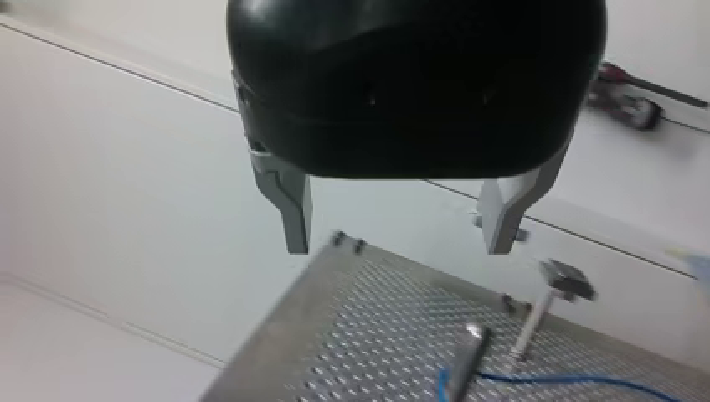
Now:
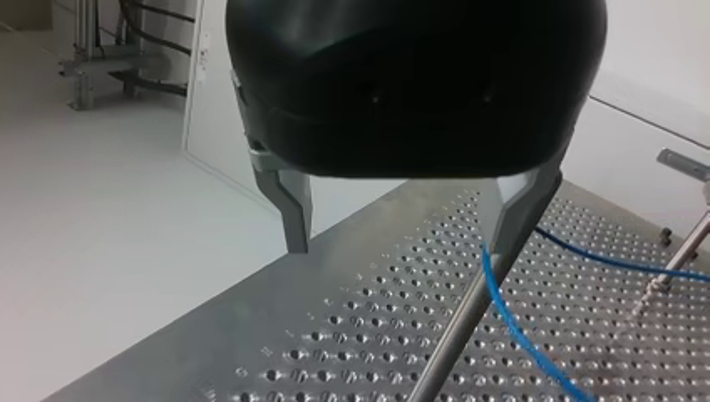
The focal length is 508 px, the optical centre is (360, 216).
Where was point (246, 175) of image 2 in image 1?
[65, 285]
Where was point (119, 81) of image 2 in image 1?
out of view
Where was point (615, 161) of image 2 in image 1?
[443, 229]
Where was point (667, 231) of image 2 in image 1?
[506, 297]
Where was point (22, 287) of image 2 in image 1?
out of view
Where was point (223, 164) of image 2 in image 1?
[33, 277]
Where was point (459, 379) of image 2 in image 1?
out of view
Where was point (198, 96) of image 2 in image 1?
out of view
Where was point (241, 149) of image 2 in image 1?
[57, 257]
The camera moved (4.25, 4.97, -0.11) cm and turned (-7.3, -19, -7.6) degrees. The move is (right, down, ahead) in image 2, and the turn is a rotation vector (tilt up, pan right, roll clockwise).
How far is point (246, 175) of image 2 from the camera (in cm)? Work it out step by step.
Match in image 1: (65, 285)
Lens distortion: small
Corrected for the turn = (65, 285) rotated by (7.3, 19, 7.6) degrees = (259, 191)
Disparity in y = 191 - 175 = 16 px
Pixels from centre = 191 - 216 = -25 px
Depth = (focal length * move down - pixels from centre * move ahead) / disparity = (508 * 4.97 - (-25) * (-0.11)) / 16 = (2524.76 - 2.75) / 16 = 2522.01 / 16 = 157.6 cm
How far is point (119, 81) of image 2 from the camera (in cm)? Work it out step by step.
Match in image 1: out of view, so can't triangulate
Depth by eye ~ 190.3 cm
